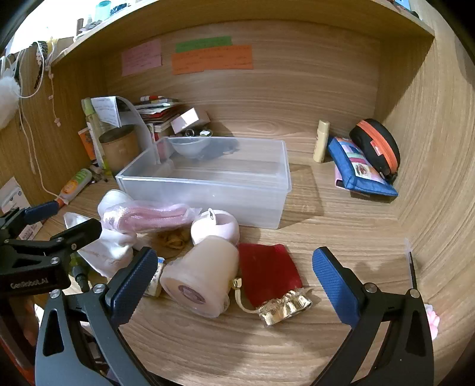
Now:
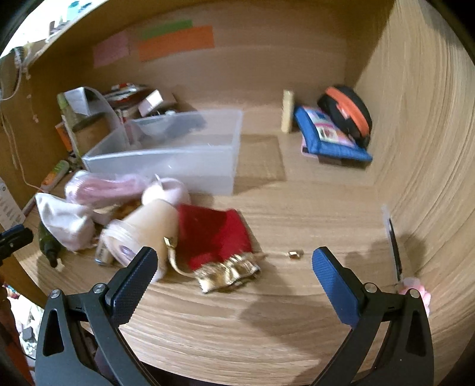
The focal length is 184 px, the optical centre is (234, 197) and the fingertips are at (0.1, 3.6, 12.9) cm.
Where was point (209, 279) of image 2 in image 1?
[270, 314]
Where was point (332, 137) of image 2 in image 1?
[365, 173]
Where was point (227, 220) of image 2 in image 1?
[278, 255]
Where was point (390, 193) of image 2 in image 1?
[412, 228]
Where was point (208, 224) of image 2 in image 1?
[265, 261]
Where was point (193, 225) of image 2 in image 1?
[252, 263]
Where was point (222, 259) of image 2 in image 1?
[280, 295]
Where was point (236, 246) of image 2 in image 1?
[291, 282]
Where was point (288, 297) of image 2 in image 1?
[331, 324]
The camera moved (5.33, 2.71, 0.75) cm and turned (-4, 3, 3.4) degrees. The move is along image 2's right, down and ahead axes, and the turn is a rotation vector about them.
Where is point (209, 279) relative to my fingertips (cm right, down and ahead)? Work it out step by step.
Same point in image 1: (270, 314)
Lens distortion: too large to triangulate
Depth ≈ 14.4 cm
Right of the camera ≈ -2.1 cm
Down from the camera ≈ 7.0 cm
Offset = (right, down, depth) - fingertips = (-2.1, 7.0, 14.4) - (0.1, 3.6, 12.9) = (-2.2, 3.4, 1.5) cm
Between the fingers? no
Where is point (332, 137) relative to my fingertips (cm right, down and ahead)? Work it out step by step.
Same point in image 1: (365, 173)
Lens distortion: too large to triangulate
Depth ≈ 26.5 cm
Right of the camera ≈ 16.4 cm
Down from the camera ≈ -10.1 cm
Offset = (right, down, depth) - fingertips = (16.4, -10.1, 26.5) - (0.1, 3.6, 12.9) = (16.3, -13.7, 13.6) cm
Between the fingers? no
